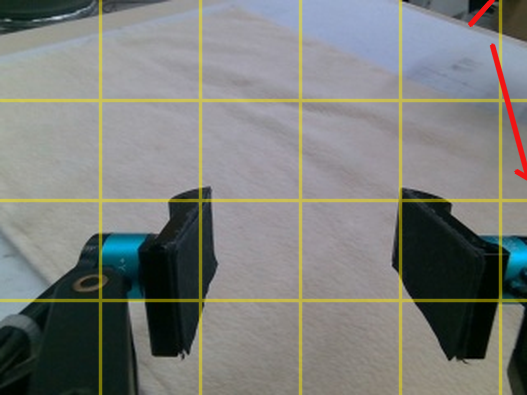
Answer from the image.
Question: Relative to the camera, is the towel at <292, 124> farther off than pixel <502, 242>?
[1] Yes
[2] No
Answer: 1

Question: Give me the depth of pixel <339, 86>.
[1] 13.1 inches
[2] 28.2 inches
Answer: 1

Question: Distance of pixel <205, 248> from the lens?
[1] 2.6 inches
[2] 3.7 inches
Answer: 2

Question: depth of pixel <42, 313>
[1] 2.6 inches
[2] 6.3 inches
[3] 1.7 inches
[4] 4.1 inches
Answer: 1

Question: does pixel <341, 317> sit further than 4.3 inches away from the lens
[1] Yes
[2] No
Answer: 1

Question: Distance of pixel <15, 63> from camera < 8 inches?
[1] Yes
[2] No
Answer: 2

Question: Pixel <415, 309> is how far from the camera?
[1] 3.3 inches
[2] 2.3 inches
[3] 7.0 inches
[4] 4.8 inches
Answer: 3

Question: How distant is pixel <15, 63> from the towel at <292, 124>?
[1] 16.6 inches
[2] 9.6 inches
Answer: 2

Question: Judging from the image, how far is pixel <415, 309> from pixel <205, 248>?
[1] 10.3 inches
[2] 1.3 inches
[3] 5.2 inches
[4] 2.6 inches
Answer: 3

